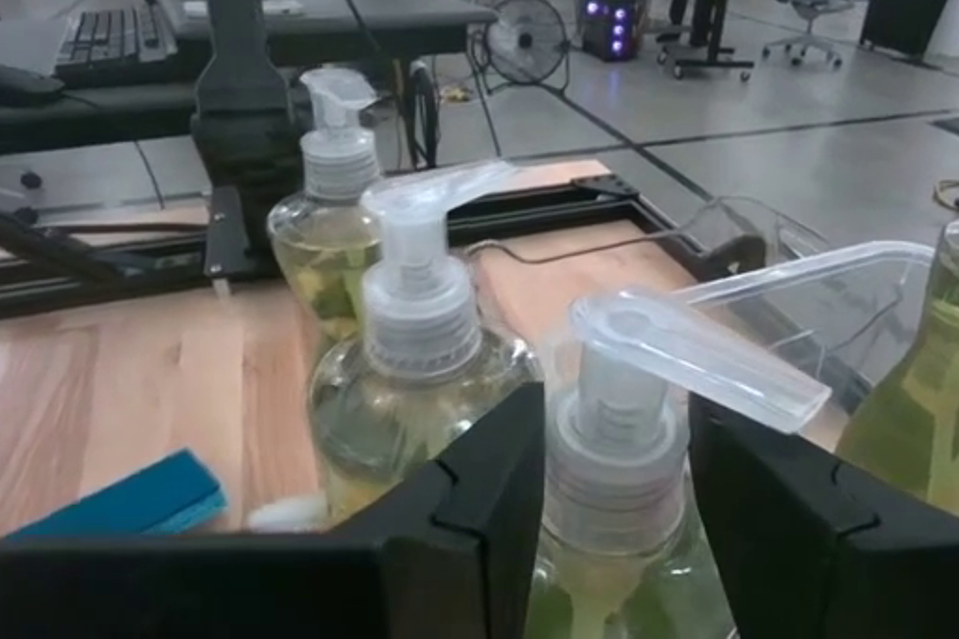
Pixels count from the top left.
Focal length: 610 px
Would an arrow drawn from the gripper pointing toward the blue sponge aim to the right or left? left
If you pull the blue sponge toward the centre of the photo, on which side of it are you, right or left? right
